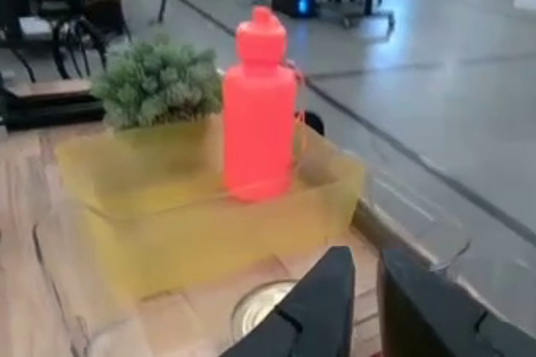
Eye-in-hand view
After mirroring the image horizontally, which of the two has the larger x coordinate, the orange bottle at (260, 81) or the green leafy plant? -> the green leafy plant
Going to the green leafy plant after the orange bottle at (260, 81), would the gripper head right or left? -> left
